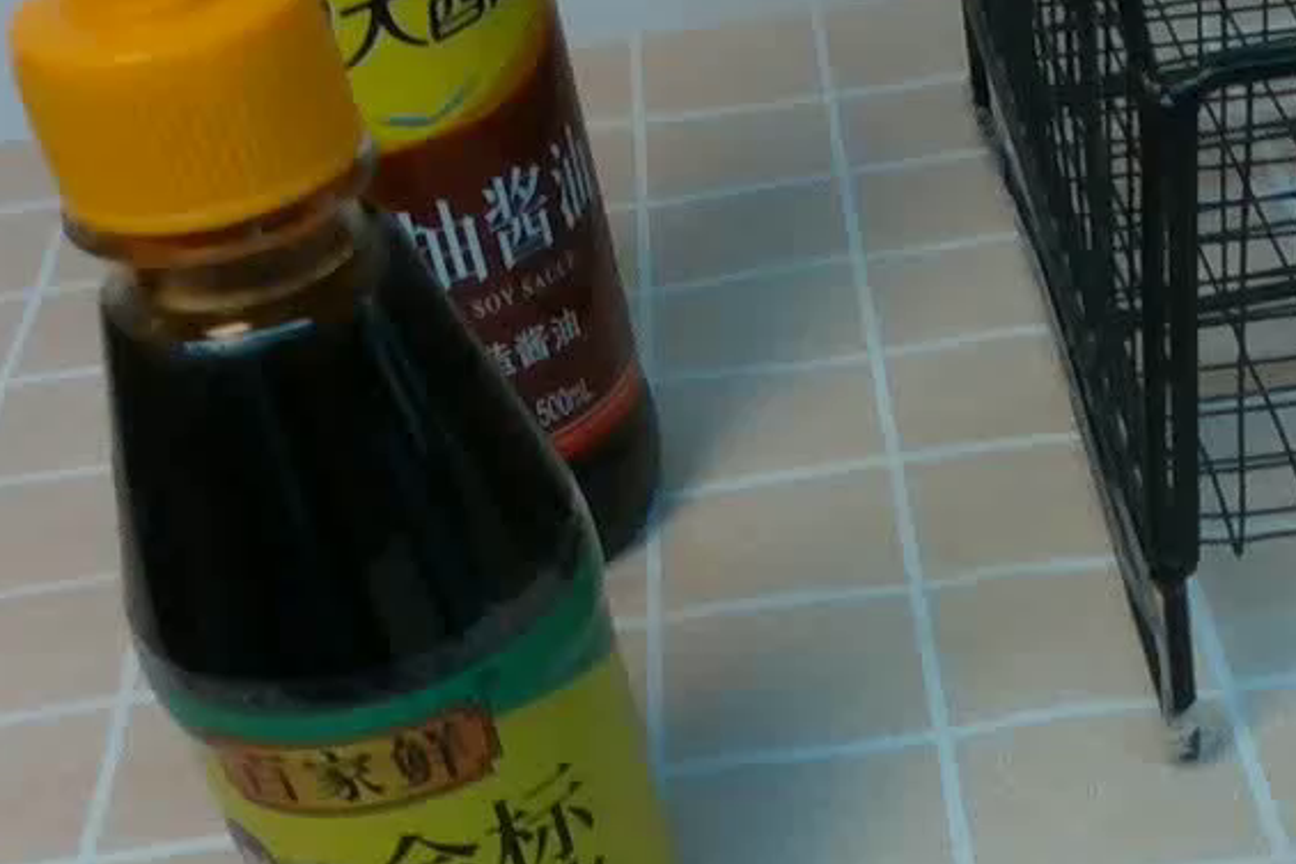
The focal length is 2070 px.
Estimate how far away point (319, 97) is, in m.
0.201
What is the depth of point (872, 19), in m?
0.533
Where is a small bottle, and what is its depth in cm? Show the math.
Location: (388, 606)
Edges: (123, 570), (507, 385)
Apparent size = sqrt((507 - 123)^2 + (570 - 385)^2) = 426 px
True size: about 4.6 cm
Distance = focal length * true size / apparent size = 2070 * 4.6 / 426 = 22.4 cm
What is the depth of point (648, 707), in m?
0.346
